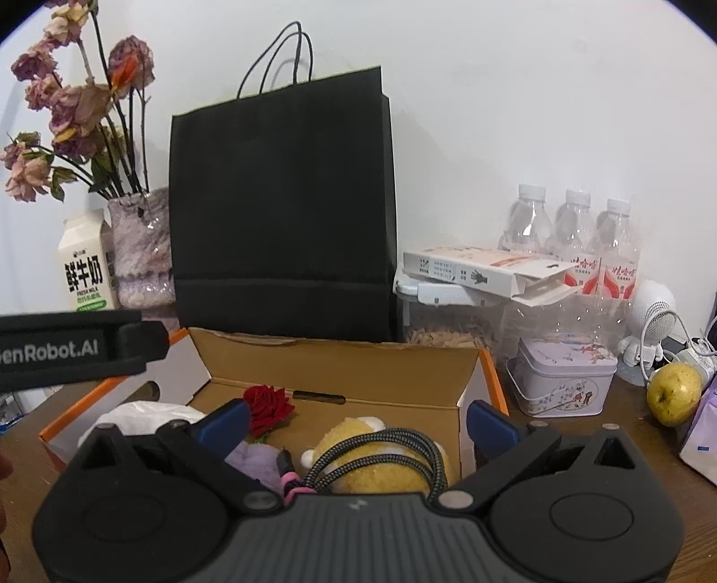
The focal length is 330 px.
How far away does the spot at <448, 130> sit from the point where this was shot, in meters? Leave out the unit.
0.336
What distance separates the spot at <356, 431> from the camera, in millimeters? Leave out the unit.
219
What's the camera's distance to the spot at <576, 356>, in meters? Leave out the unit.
0.282
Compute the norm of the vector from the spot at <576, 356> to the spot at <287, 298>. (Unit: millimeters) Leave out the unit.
297
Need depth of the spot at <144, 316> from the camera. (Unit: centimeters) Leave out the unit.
37.7
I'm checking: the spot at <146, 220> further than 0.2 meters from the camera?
Yep
